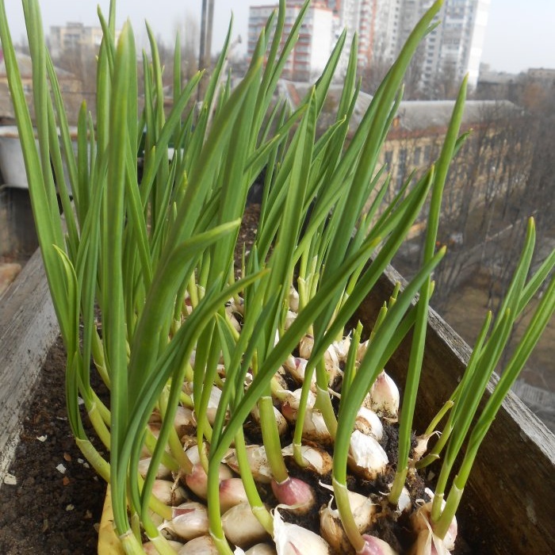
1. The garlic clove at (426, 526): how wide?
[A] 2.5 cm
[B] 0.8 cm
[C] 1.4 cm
[A]
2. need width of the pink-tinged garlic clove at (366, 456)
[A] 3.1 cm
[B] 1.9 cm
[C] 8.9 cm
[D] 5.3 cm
[B]
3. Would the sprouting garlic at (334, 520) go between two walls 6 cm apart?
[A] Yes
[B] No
[A]
